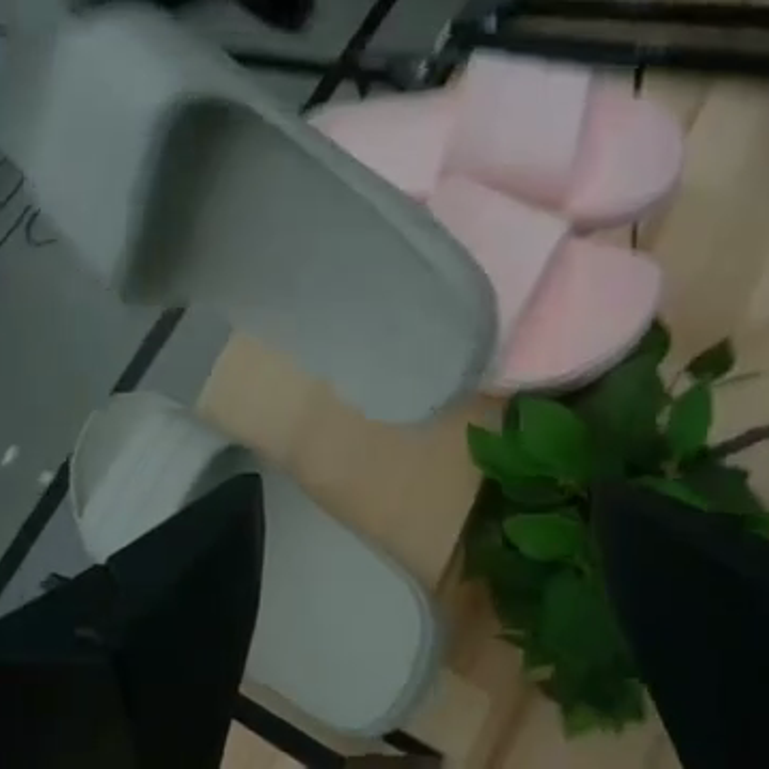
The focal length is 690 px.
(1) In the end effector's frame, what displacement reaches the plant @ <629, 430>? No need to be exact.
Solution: right: 10 cm, down: 6 cm, forward: 18 cm
